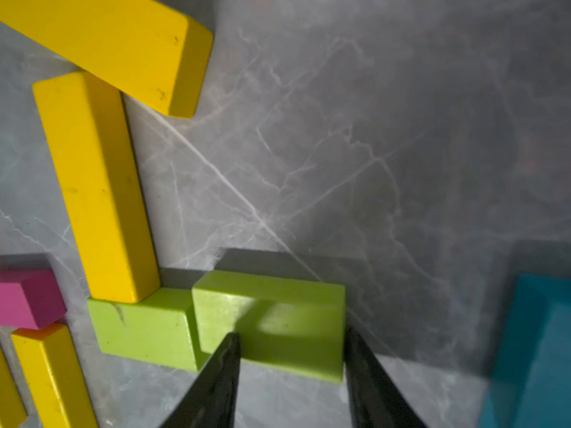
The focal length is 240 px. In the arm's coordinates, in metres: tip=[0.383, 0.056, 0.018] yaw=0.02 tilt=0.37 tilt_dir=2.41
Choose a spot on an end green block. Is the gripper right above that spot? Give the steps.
End green block: at (265, 307)
Spot straight below the gripper: (283, 346)
Gap right in the image ≈ -0.006 m
Gap up in the image ≈ 0.019 m
Image right, in the arm's axes = (cos(yaw), sin(yaw)) = (cos(0.02), sin(0.02)) = (1.000, 0.020)
Image up, in the arm's axes = (-sin(yaw), cos(yaw)) = (-0.020, 1.000)
Move = gap right * image right + gap up * image up = -0.006 * (1.000, 0.020) + 0.019 * (-0.020, 1.000) = (-0.006, 0.019) m
Target = tip + move = (0.383, 0.056) + (-0.006, 0.019) = (0.377, 0.075) m
Length of the move = sqrt((-0.006)^2 + 0.019^2) = 0.01992 m
Lined up (within 0.02 m)? 0.01992 < 0.02, so yes
